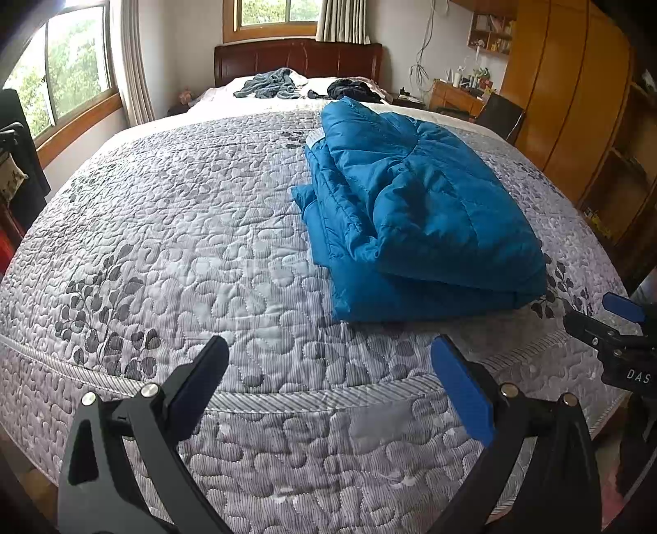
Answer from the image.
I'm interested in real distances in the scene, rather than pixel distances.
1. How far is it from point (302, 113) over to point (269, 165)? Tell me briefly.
Looks like 0.297 meters.
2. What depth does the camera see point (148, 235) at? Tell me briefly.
0.274 meters, roughly.
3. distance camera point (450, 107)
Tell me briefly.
Approximately 2.095 meters.
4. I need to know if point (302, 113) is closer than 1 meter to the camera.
yes
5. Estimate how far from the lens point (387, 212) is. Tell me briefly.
0.141 meters or so.
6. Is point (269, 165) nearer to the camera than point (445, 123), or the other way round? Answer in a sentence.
Point (269, 165) is the nearer one.
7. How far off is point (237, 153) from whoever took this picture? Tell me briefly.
0.415 meters from the camera.
